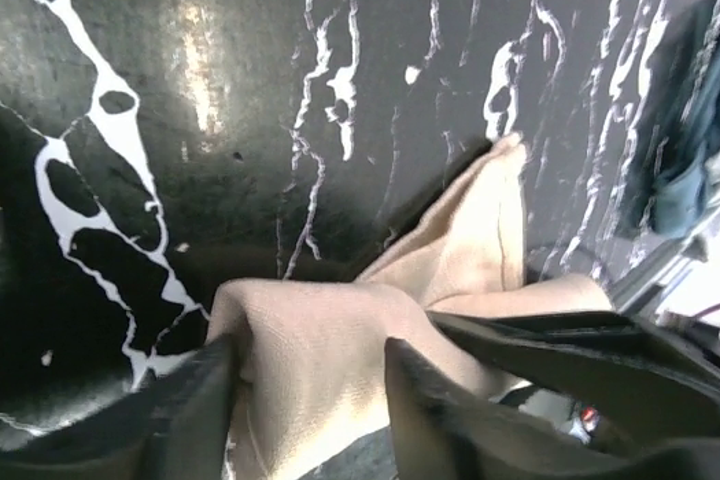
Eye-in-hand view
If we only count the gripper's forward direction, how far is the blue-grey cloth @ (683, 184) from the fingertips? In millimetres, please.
240 millimetres

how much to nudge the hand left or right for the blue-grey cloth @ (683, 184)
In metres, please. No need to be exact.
right by 0.29 metres

